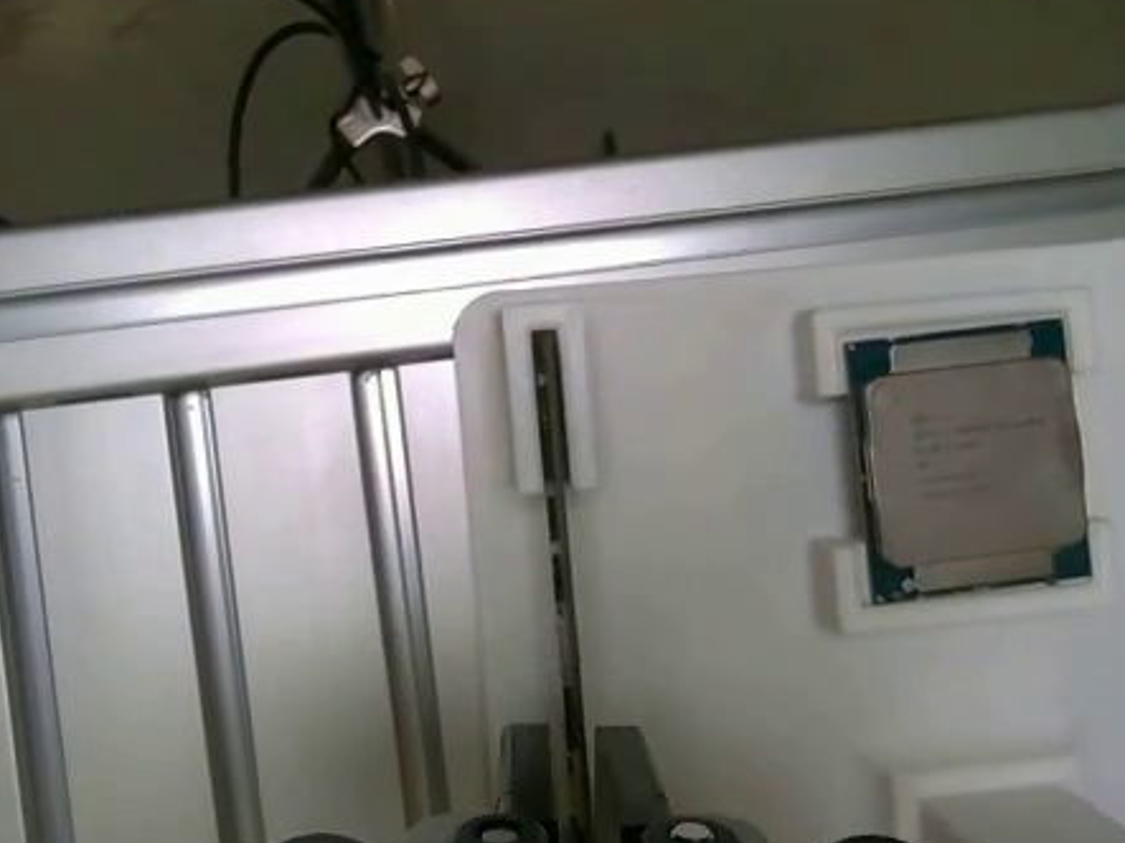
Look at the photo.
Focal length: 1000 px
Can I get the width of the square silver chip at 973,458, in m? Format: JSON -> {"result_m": 0.043}
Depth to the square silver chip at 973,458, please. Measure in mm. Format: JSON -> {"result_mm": 195}
